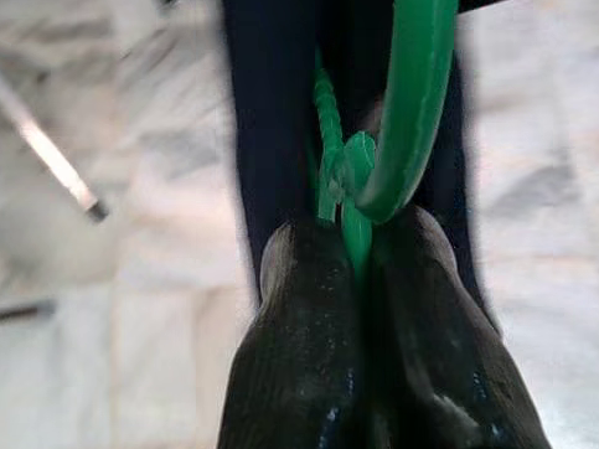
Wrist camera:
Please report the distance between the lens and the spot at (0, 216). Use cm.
~104 centimetres.

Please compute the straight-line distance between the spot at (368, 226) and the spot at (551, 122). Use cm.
~105 centimetres.

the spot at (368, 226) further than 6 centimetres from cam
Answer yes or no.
Yes.

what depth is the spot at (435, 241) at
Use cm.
~7 centimetres.

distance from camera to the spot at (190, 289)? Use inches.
~36 inches.

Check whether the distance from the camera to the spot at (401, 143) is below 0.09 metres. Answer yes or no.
Yes.

